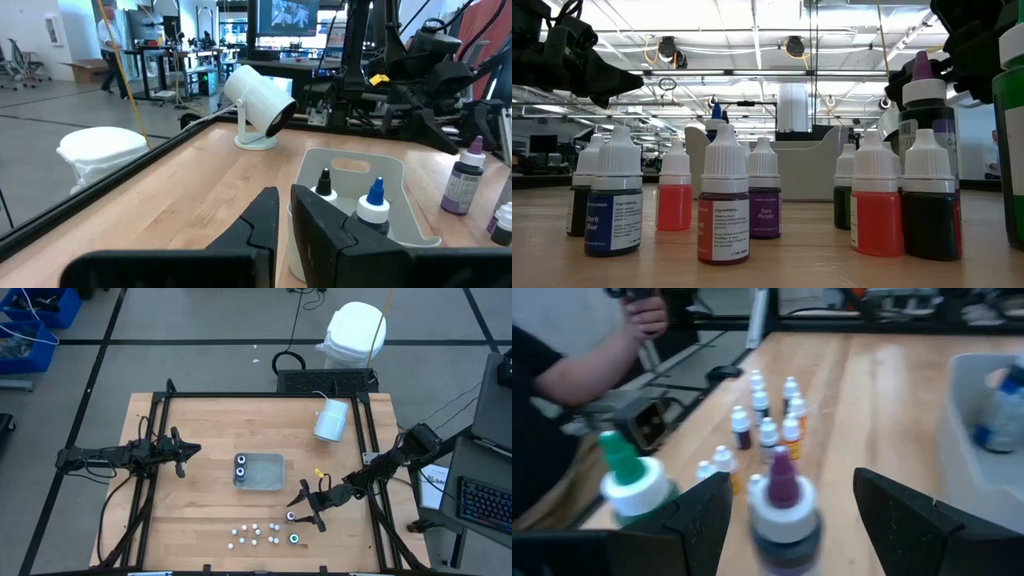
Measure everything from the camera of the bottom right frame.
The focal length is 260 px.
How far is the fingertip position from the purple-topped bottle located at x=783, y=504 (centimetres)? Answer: 1.7 centimetres
